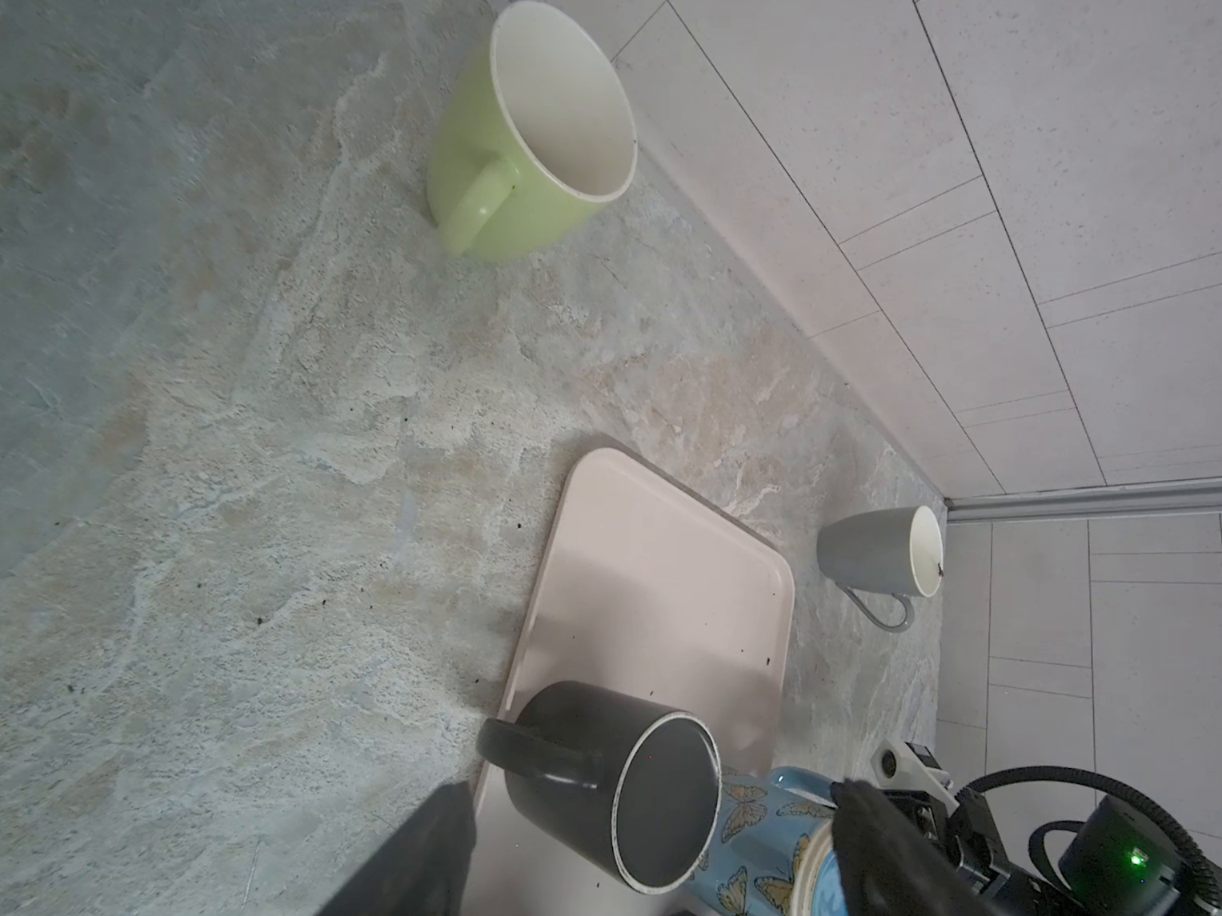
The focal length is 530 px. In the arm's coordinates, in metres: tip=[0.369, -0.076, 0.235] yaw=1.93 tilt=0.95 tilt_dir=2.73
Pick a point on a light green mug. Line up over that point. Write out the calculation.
Light green mug: at (523, 165)
Spot straight below the gripper: (315, 675)
Offset right in the image: about 0.038 m
Offset up in the image: about 0.209 m
Image right, in the arm's axes = (cos(yaw), sin(yaw)) = (cos(1.93), sin(1.93)) = (-0.352, 0.936)
Image up, in the arm's axes = (-sin(yaw), cos(yaw)) = (-0.936, -0.352)
Move = offset right * image right + offset up * image up = 0.038 * (-0.352, 0.936) + 0.209 * (-0.936, -0.352) = (-0.209, -0.038) m
Goal = tip + move = (0.369, -0.076) + (-0.209, -0.038) = (0.160, -0.114) m
Distance to move = sqrt((-0.209)^2 + (-0.038)^2) = 0.212 m
Already lined up (within 0.02 m)? 0.212 >= 0.02, so no
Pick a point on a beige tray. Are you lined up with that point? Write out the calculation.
Beige tray: at (662, 595)
Spot straight below the gripper: (315, 675)
Offset right in the image: about 0.224 m
Offset up in the image: about 0.032 m
Image right, in the arm's axes = (cos(yaw), sin(yaw)) = (cos(1.93), sin(1.93)) = (-0.352, 0.936)
Image up, in the arm's axes = (-sin(yaw), cos(yaw)) = (-0.936, -0.352)
Move = offset right * image right + offset up * image up = 0.224 * (-0.352, 0.936) + 0.032 * (-0.936, -0.352) = (-0.109, 0.198) m
Goal = tip + move = (0.369, -0.076) + (-0.109, 0.198) = (0.260, 0.122) m
Distance to move = sqrt((-0.109)^2 + 0.198^2) = 0.226 m
Lined up (within 0.02 m)? 0.226 >= 0.02, so no
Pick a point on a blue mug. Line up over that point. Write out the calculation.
Blue mug: at (769, 875)
Spot straight below the gripper: (315, 675)
Offset right in the image: about 0.237 m
Offset up in the image: about -0.128 m
Image right, in the arm's axes = (cos(yaw), sin(yaw)) = (cos(1.93), sin(1.93)) = (-0.352, 0.936)
Image up, in the arm's axes = (-sin(yaw), cos(yaw)) = (-0.936, -0.352)
Move = offset right * image right + offset up * image up = 0.237 * (-0.352, 0.936) + (-0.128) * (-0.936, -0.352) = (0.036, 0.267) m
Goal = tip + move = (0.369, -0.076) + (0.036, 0.267) = (0.405, 0.191) m
Distance to move = sqrt(0.036^2 + 0.267^2) = 0.269 m
Already lined up (within 0.02 m)? 0.269 >= 0.02, so no
